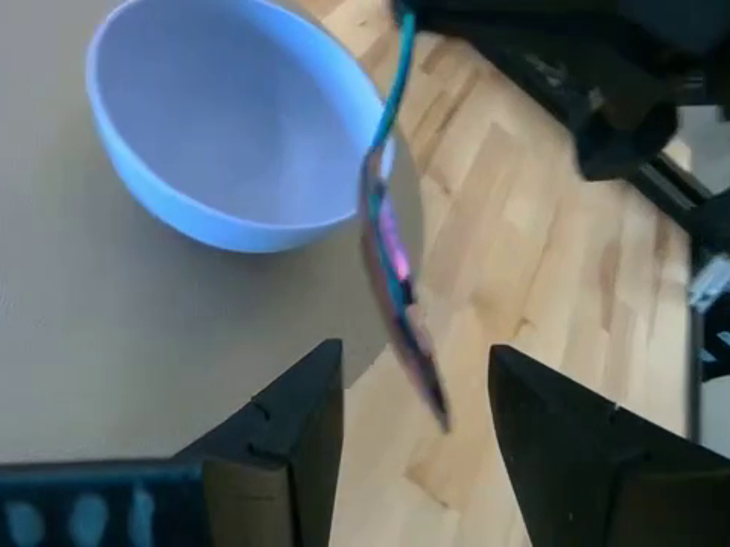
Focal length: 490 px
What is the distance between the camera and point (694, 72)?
About 5.1 in.

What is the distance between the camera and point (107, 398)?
About 9.0 in.

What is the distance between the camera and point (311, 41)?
About 11.4 in.

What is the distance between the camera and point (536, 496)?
About 3.2 in.

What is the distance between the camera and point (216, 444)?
About 2.5 in.

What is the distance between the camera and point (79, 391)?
About 8.8 in.

